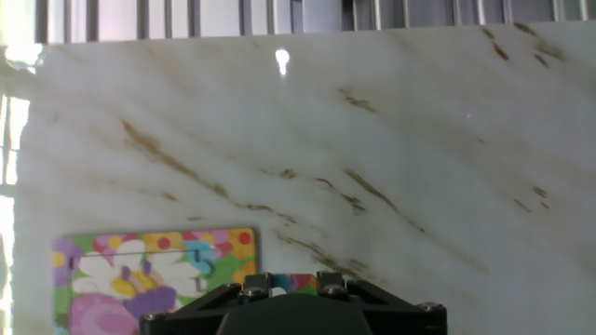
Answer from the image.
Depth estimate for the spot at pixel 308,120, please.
Approx. 321 mm.
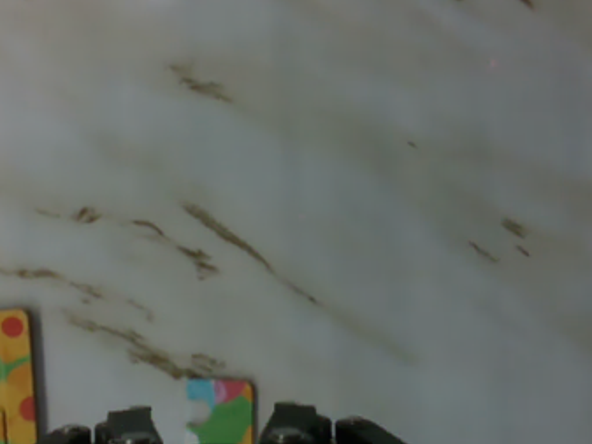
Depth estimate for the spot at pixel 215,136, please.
Approx. 347 mm.
